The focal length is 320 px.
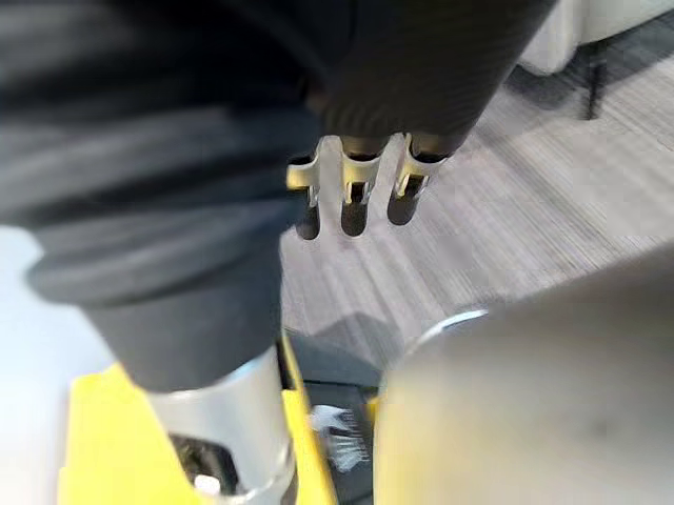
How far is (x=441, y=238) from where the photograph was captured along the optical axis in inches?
25.74

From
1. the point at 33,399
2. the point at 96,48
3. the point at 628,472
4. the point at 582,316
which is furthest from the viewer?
the point at 33,399

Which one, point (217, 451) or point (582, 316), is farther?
point (582, 316)

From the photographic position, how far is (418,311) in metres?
0.627

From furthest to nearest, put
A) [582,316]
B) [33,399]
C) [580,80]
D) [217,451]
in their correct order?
[580,80], [33,399], [582,316], [217,451]

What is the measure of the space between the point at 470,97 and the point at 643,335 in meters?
0.145

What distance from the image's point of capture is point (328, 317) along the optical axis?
72.8 cm

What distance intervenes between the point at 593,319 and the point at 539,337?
0.084 ft

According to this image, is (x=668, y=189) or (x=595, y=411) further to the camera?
(x=668, y=189)

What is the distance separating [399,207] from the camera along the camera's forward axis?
0.149m

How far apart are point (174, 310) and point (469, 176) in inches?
28.58

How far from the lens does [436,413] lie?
12.1 centimetres

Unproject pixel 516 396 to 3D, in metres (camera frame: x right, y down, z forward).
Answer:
(0.088, 0.061, 0.147)

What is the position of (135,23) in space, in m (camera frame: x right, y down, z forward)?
(-0.020, -0.025, 0.033)

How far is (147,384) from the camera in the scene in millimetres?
54

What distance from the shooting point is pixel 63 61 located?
0.033m

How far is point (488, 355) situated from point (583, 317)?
1.93 inches

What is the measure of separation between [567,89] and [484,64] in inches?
30.70

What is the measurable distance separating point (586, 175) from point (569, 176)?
2.4cm

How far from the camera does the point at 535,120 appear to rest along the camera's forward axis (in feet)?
2.081

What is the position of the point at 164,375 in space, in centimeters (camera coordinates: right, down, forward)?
(-2.7, 1.8, 5.3)

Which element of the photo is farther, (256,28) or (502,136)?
(502,136)

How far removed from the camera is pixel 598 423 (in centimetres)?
12.4
